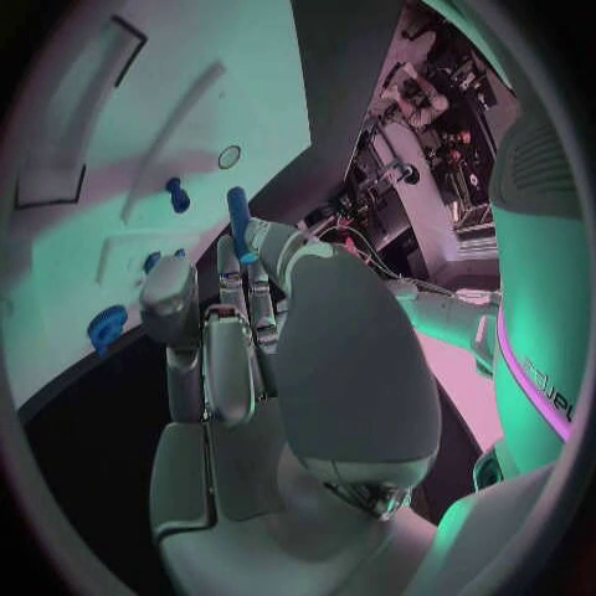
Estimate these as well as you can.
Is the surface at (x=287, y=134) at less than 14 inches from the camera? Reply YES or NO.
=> YES
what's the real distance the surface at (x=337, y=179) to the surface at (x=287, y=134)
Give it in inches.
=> 13.5
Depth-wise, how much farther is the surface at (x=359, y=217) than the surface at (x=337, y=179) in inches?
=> 4.2
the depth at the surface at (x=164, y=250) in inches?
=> 6.0
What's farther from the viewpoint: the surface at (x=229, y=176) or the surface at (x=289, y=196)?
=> surface at (x=289, y=196)
